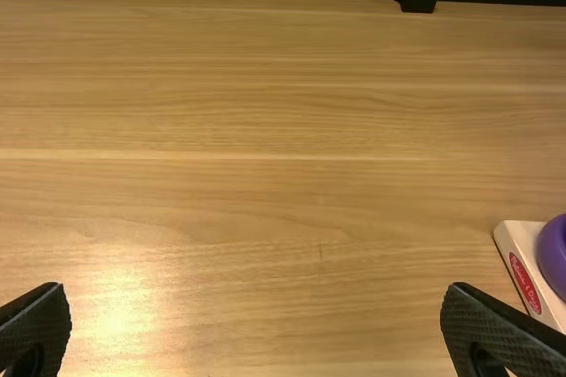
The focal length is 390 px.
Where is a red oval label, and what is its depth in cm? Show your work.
Position in the image: (527, 288)
Edges: (509, 253), (539, 313)
Size in pixels = sqrt((539 - 509)^2 + (313 - 253)^2) = 67 px
True size ≈ 3.8 cm
Depth = focal length * true size / size in pixels = 390 * 3.8 / 67 = 22.1 cm
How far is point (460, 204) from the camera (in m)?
0.286
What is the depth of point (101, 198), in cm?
27.1
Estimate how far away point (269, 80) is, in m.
0.394
